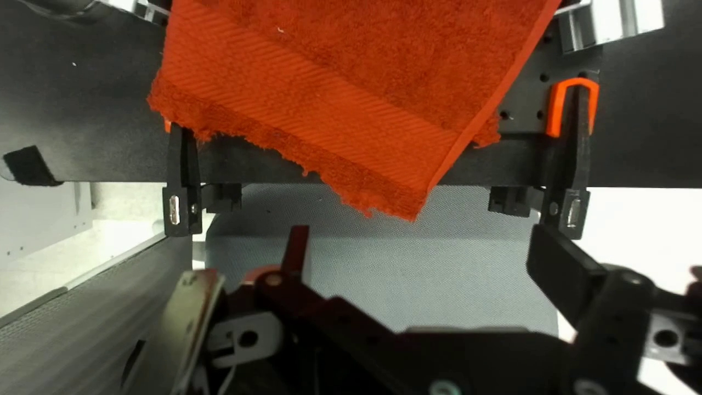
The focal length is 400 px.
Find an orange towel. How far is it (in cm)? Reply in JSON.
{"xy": [339, 71], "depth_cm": 26.7}
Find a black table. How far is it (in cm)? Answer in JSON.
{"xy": [88, 109], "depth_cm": 30.5}
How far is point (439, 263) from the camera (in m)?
0.55
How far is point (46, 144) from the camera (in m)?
0.31
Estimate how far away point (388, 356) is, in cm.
7.7
